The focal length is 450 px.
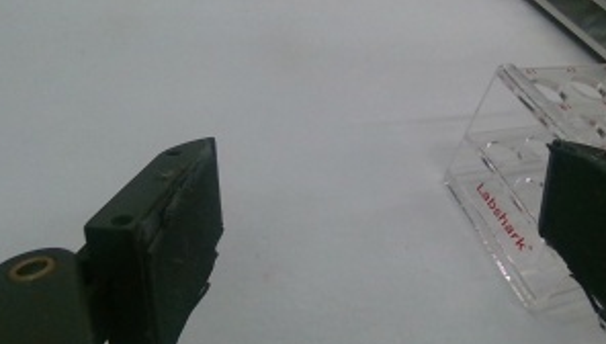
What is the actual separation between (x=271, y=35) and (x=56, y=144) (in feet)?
0.50

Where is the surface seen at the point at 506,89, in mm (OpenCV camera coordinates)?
(88, -36, 184)

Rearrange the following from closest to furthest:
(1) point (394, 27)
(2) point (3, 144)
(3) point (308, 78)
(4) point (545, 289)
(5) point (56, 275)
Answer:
1. (5) point (56, 275)
2. (4) point (545, 289)
3. (2) point (3, 144)
4. (3) point (308, 78)
5. (1) point (394, 27)

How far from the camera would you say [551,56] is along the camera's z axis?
345 millimetres

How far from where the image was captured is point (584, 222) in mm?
82

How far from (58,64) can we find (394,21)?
237 millimetres

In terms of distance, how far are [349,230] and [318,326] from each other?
48mm

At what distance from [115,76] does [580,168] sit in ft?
0.79

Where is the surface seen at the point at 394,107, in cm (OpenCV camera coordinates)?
(5.7, -4.0, 27.1)

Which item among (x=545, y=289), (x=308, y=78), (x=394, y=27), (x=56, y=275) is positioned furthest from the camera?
(x=394, y=27)

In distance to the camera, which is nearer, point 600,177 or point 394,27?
point 600,177

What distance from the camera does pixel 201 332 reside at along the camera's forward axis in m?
0.17

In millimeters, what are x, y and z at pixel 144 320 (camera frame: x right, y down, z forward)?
(-24, 23, 71)

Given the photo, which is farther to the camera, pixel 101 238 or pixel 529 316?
pixel 529 316

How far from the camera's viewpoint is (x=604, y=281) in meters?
0.08

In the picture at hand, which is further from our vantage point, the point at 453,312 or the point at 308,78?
the point at 308,78

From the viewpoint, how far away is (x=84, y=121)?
230mm

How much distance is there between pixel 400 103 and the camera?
276 mm

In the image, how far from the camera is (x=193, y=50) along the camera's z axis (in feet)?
0.93

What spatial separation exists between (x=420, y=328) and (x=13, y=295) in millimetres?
151

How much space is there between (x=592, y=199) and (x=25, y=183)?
21.2cm

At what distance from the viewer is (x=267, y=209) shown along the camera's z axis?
20.7cm

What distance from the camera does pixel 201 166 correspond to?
3.43 inches
